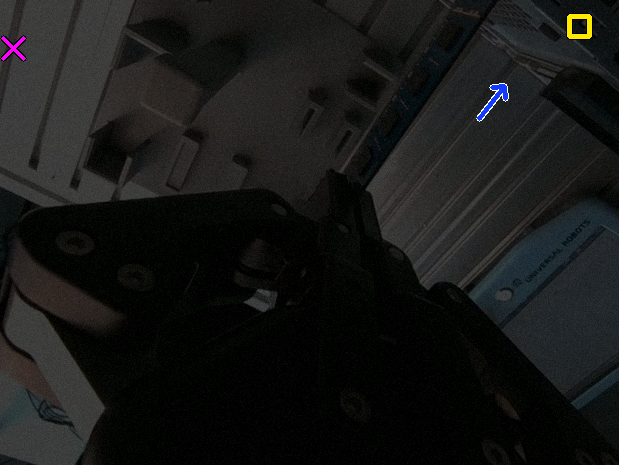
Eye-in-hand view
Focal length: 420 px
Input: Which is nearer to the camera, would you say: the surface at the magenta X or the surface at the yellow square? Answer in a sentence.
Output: Depth-wise, of the surface at the magenta X and the surface at the yellow square, the nearer is the surface at the yellow square.
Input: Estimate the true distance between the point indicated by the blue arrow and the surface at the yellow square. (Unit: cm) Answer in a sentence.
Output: A straight line from the point indicated by the blue arrow to the surface at the yellow square would be 18.4 cm long.
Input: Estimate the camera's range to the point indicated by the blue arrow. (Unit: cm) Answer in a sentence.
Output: From the viewpoint of this photo, the point indicated by the blue arrow is 34.5 cm away.
